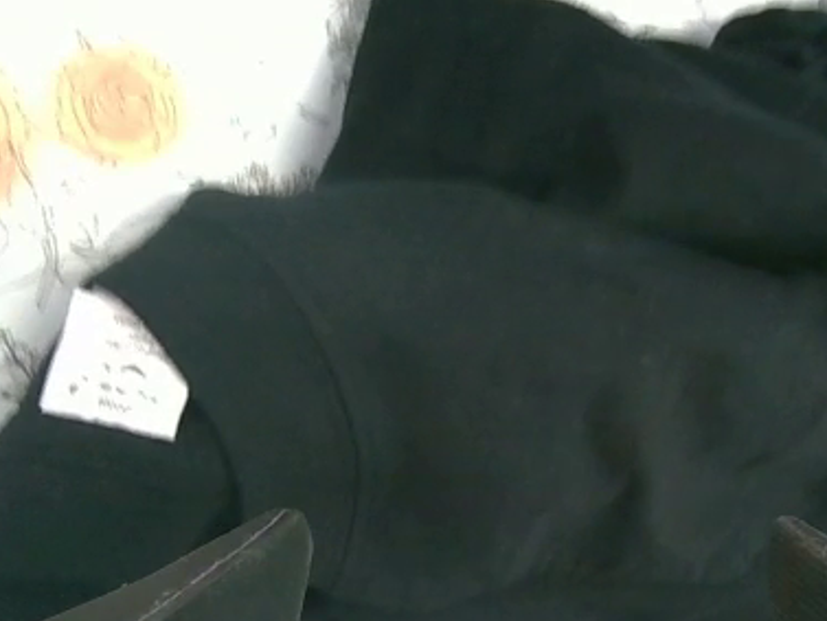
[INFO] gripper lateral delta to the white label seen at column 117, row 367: 87 millimetres to the left.
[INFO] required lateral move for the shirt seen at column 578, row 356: Right.
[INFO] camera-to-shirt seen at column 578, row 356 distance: 219 millimetres.
